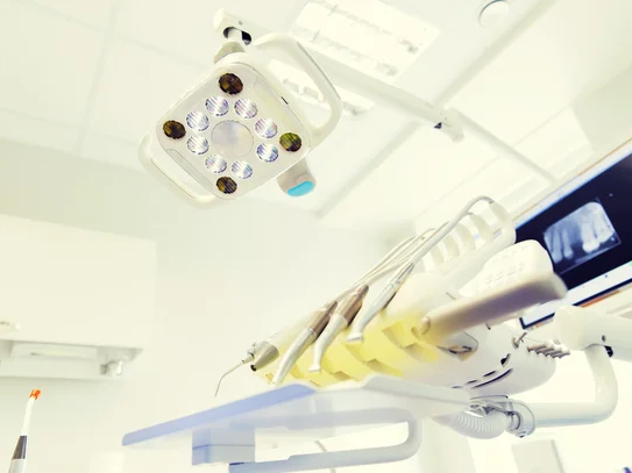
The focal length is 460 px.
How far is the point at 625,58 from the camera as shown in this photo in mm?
1837

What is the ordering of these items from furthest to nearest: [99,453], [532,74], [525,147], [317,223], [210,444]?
[317,223], [525,147], [532,74], [99,453], [210,444]

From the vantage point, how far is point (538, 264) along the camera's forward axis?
653 millimetres

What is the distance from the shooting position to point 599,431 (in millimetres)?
1743

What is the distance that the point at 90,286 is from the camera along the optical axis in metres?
1.64

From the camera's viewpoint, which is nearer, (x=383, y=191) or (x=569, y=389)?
(x=569, y=389)

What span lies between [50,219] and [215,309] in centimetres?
82

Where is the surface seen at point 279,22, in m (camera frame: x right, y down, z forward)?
(-0.13, -0.76, 1.63)

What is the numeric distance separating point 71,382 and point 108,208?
79cm

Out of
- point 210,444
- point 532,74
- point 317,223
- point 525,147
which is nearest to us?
point 210,444

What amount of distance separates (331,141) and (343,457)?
1648 millimetres

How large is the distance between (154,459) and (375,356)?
1.53 meters

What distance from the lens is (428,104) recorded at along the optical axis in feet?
4.05

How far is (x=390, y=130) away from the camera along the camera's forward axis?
2170 mm

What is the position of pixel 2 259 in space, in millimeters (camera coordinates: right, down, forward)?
(-1045, 78, 1524)

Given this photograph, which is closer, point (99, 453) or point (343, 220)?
point (99, 453)

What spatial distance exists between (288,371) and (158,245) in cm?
176

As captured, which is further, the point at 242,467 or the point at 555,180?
the point at 555,180

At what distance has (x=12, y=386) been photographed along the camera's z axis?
5.46 ft

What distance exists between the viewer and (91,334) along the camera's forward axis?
1.56 metres

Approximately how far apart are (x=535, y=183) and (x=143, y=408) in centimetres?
217

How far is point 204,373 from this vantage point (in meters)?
2.03

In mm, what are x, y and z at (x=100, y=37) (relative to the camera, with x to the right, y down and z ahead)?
(-774, -715, 1644)
